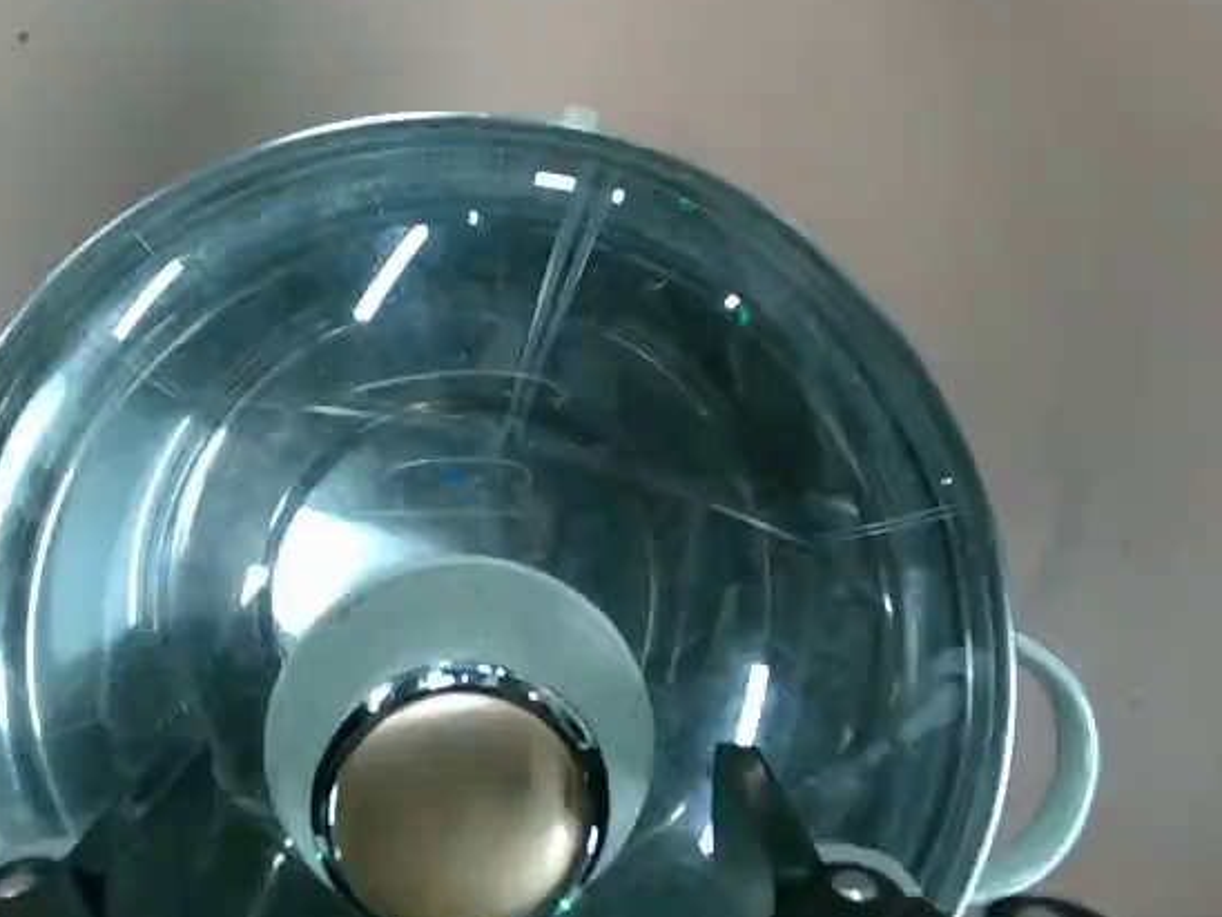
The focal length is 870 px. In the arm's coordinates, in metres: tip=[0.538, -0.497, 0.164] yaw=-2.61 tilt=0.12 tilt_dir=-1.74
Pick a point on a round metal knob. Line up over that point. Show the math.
Round metal knob: at (460, 804)
Going straight down, the gripper lands at: (468, 761)
Offset right in the picture ≈ -0.002 m
Offset up in the picture ≈ 0.005 m, ignoring height (the point only appears below the landing spot because of the viewpoint)
Picture right, in the arm's axes = (cos(yaw), sin(yaw)) = (cos(-2.61), sin(-2.61)) = (-0.862, -0.507)
Picture up, in the arm's axes = (-sin(yaw), cos(yaw)) = (0.507, -0.862)
Move = offset right · picture right + offset up · picture up = -0.002 · (-0.862, -0.507) + 0.005 · (0.507, -0.862) = (0.004, -0.003) m
Goal = tip + move = (0.538, -0.497) + (0.004, -0.003) = (0.542, -0.500) m
Length of the move = √(0.004² + (-0.003)²) = 0.005 m
Already lined up (within 0.02 m)? 0.005 < 0.02, so yes
